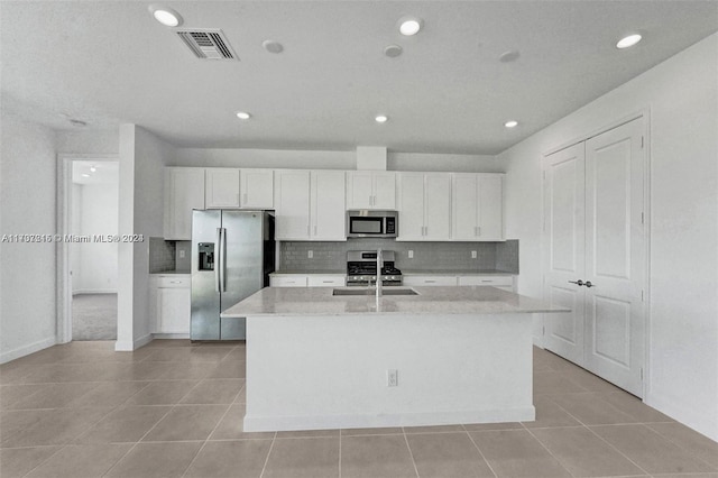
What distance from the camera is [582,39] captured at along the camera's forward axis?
7.44ft

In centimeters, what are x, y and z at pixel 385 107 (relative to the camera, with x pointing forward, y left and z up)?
(343, -27, 136)

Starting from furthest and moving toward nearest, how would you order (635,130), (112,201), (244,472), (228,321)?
1. (112,201)
2. (228,321)
3. (635,130)
4. (244,472)

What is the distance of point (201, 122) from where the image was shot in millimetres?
3924

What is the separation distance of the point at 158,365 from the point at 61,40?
3014mm

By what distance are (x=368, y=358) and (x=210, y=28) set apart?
2.46 m

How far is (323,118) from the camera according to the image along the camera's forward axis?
12.3 ft

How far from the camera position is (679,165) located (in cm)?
243

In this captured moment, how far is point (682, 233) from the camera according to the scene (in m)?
2.40

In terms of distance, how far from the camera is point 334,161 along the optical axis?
202 inches

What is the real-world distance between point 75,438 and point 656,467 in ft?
12.0

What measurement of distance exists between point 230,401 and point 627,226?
12.1ft

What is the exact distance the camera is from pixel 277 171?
15.7ft

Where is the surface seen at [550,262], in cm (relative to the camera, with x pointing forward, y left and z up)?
(389, -224, -27)

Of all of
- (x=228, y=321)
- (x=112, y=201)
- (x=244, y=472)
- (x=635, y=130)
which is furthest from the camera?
(x=112, y=201)

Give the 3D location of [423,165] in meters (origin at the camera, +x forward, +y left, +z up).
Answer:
(5.29, -1.03, 1.17)

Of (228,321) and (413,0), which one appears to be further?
(228,321)

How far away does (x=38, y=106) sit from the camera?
11.4 ft

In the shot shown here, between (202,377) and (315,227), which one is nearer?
(202,377)

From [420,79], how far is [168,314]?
4.21 m

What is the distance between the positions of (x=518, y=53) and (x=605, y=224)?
70.2 inches

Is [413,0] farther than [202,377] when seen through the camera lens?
No

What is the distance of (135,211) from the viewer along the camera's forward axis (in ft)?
13.3
